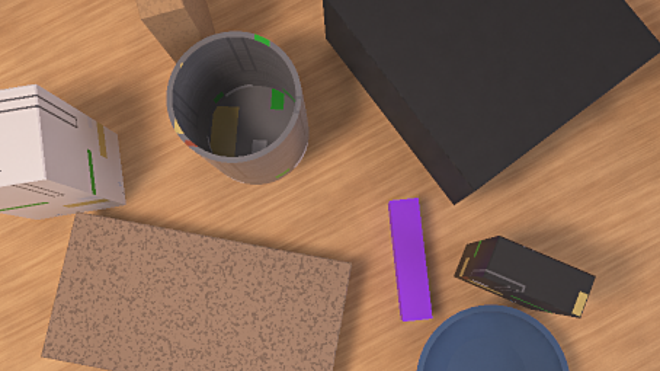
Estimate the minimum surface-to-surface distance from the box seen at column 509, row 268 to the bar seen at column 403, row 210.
About 2.0 cm.
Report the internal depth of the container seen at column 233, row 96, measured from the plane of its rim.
About 9.0 cm.
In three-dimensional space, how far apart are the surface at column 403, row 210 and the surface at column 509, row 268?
About 9.8 cm.
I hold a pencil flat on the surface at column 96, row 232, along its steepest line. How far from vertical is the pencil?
About 90°.
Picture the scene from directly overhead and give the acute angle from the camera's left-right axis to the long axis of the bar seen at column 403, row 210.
About 84°.
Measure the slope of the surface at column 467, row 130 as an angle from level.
About 0°.
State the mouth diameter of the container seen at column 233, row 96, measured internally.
About 6.9 cm.
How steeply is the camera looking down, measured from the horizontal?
About 82°.
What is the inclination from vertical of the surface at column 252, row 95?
About 89°.
